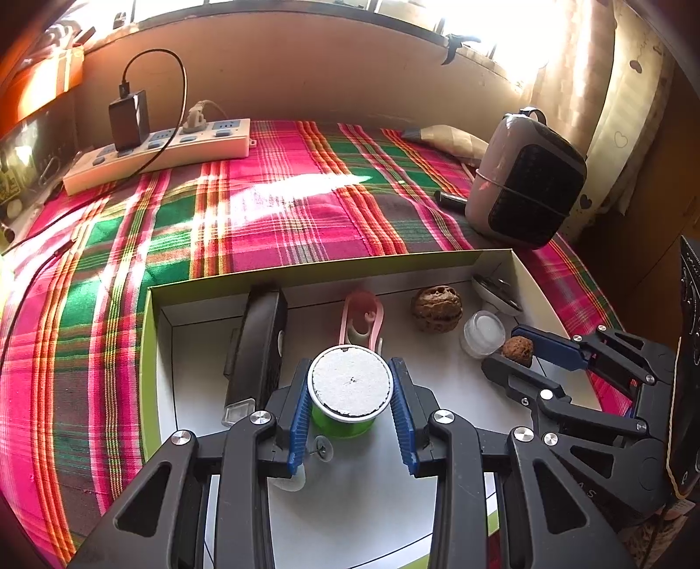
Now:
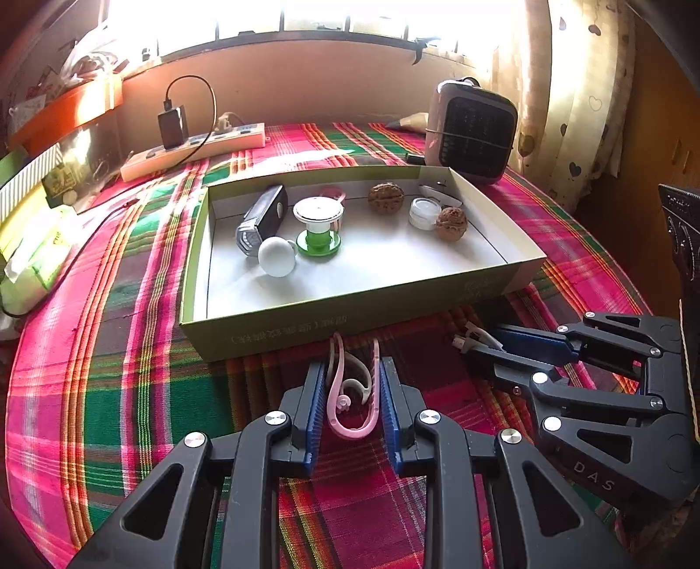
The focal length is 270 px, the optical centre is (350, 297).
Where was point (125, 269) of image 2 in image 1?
[63, 397]
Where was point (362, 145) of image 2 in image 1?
[379, 168]
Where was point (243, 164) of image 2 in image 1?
[216, 193]
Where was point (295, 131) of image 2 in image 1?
[290, 132]
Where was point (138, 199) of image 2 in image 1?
[73, 242]
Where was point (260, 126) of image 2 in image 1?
[245, 124]
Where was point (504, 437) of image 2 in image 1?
on the gripper
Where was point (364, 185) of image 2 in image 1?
[404, 280]
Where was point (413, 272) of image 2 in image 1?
hidden
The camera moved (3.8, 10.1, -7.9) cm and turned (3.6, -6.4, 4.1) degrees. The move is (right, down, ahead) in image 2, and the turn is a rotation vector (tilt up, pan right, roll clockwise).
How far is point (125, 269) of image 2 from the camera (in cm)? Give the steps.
Match in image 1: (63, 397)
Lens distortion: too large to triangulate
Depth by eye ~ 17.3 cm
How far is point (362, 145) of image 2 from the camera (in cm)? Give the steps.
Match in image 1: (379, 168)
Lens distortion: too large to triangulate
Depth by eye ~ 37.3 cm
